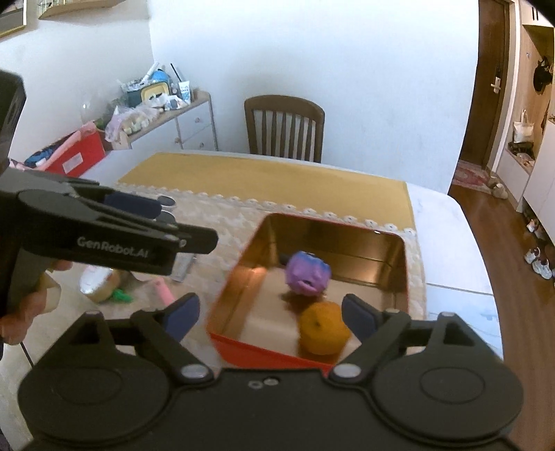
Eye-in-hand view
### Looking from the camera, should the label 'the round jar is on the left of the purple toy' be rejected?
no

### Panning a tight window horizontally from the purple toy toward the round jar: is that a pan to the right or left?
left

